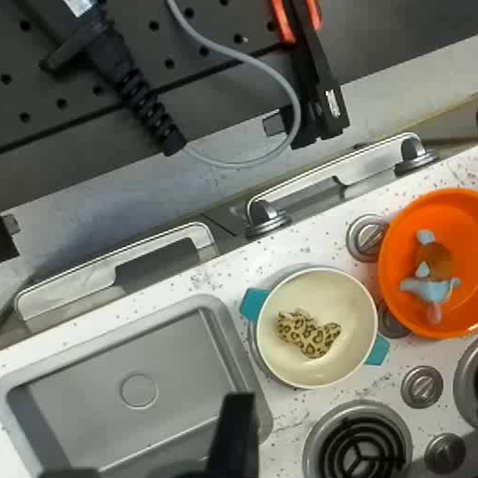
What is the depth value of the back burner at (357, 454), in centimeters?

It's about 82.2 centimeters away.

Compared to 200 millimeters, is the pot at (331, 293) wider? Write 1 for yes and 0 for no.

0

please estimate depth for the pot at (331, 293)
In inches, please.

Its depth is about 28.8 inches.

